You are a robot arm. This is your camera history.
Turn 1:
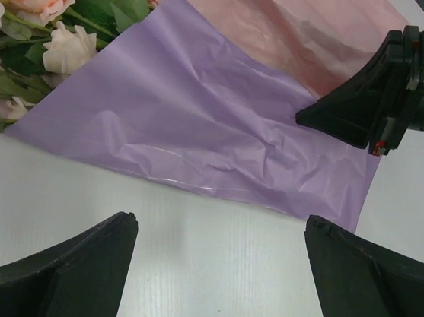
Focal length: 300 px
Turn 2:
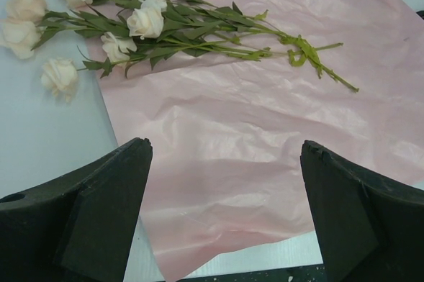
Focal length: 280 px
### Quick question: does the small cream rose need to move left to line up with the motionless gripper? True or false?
false

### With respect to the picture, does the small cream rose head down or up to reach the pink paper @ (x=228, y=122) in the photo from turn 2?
down

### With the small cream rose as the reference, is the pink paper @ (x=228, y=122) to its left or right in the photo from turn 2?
right

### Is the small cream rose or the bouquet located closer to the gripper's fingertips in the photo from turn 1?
the small cream rose

